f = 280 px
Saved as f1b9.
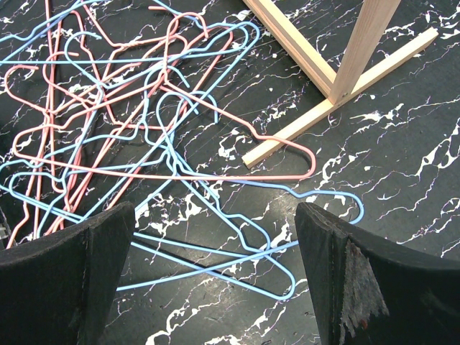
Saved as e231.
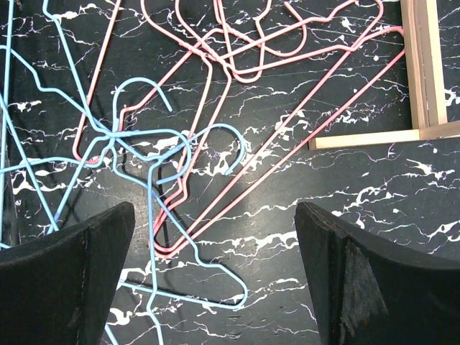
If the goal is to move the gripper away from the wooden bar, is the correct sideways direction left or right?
Left.
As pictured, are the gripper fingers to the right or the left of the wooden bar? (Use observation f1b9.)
Left.
